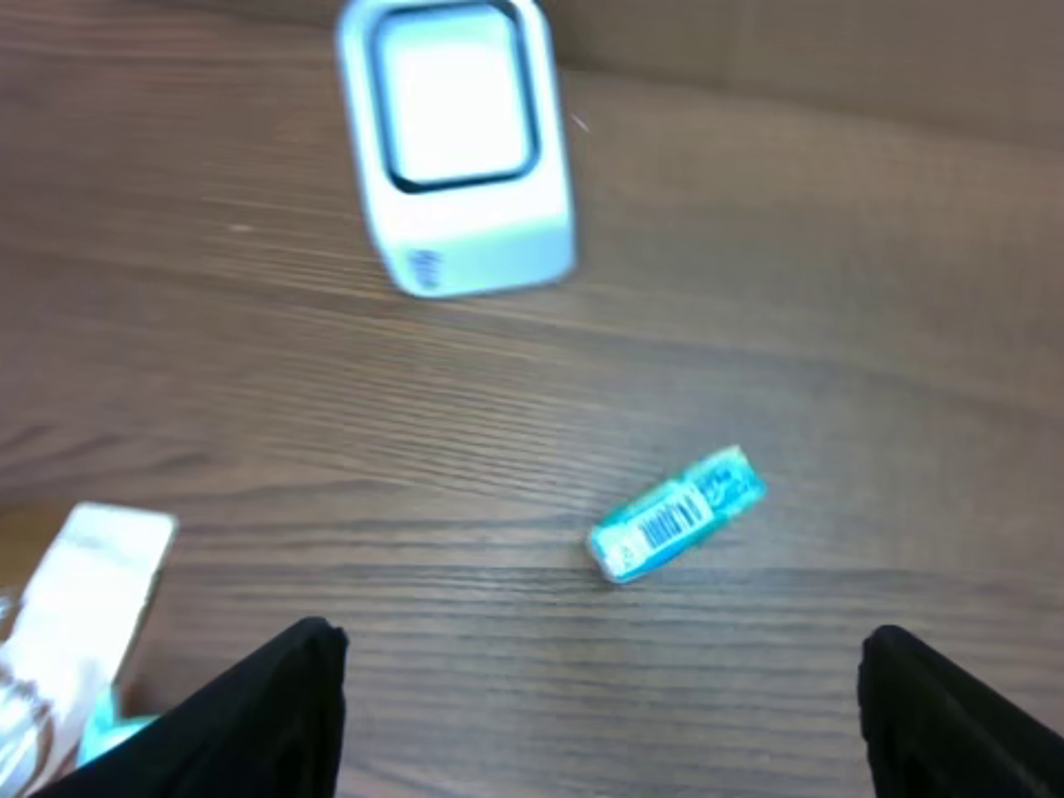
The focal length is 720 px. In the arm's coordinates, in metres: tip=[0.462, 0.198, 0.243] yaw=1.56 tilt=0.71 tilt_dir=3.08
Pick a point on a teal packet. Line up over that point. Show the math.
Teal packet: at (663, 522)
Where the gripper would land: (599, 620)
Offset right in the picture ≈ 0.026 m
Offset up in the picture ≈ 0.039 m
Picture right, in the arm's axes = (cos(yaw), sin(yaw)) = (cos(1.56), sin(1.56)) = (0.011, 1.000)
Picture up, in the arm's axes = (-sin(yaw), cos(yaw)) = (-1.000, 0.011)
Move = offset right × picture right + offset up × picture up = 0.026 × (0.011, 1.000) + 0.039 × (-1.000, 0.011) = (-0.039, 0.026) m
Goal = tip + move = (0.462, 0.198) + (-0.039, 0.026) = (0.423, 0.224) m
Length of the move = √((-0.039)² + 0.026²) = 0.047 m
Lined up to begin with (within 0.02 m)? 0.047 ≥ 0.02, so no
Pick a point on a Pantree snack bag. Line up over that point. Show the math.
Pantree snack bag: at (38, 573)
Where the gripper would land: (599, 620)
Offset right in the picture ≈ -0.245 m
Offset up in the picture ≈ 0.017 m
Picture right, in the arm's axes = (cos(yaw), sin(yaw)) = (cos(1.56), sin(1.56)) = (0.011, 1.000)
Picture up, in the arm's axes = (-sin(yaw), cos(yaw)) = (-1.000, 0.011)
Move = offset right × picture right + offset up × picture up = -0.245 × (0.011, 1.000) + 0.017 × (-1.000, 0.011) = (-0.020, -0.245) m
Goal = tip + move = (0.462, 0.198) + (-0.020, -0.245) = (0.442, -0.047) m
Length of the move = √((-0.020)² + (-0.245)²) = 0.246 m
Lined up to begin with (within 0.02 m)? 0.246 ≥ 0.02, so no
